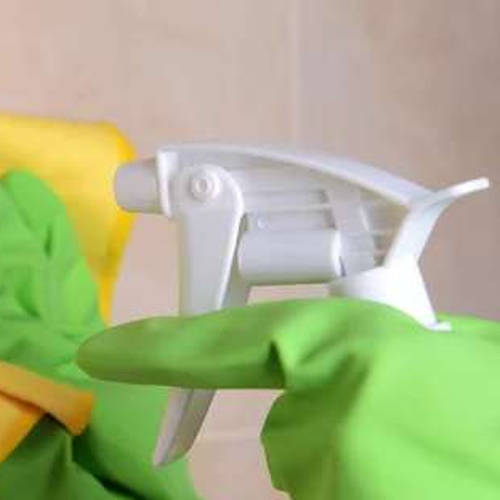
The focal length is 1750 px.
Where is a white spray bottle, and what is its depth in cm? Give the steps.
Position in the image: (281, 234)
Edges: (124, 209), (489, 183)
Size in the image = sqrt((489 - 124)^2 + (209 - 183)^2) = 366 px
Actual size ≈ 12.9 cm
Depth = focal length * actual size / size in the image = 1750 * 12.9 / 366 = 61.7 cm
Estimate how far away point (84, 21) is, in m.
0.841
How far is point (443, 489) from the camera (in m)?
0.514
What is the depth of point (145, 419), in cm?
73.7
